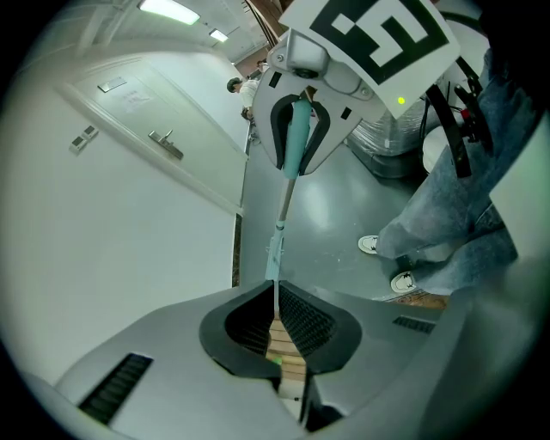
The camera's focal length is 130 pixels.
Q1. Please report the distance between the lens and the surface at [242, 280]. Give it in inches. A rough figure will do.
A1. roughly 50 inches

Q2. How far away does the surface at [359, 180] sit from the point where this was shot? Give it in inches. A rough figure will do.
A2. roughly 42 inches

Q3. Determine whether the surface at [209, 254] is positioned at a distance of less than 20 inches from the camera. (Y/N)
A3. N

Q4. Checking: how far is the surface at [292, 235] from my camera right now? Give it in inches. A rough figure will do.
A4. roughly 47 inches

Q5. What is the depth value of the surface at [353, 146]? Give it in inches. A rough figure will do.
A5. roughly 42 inches

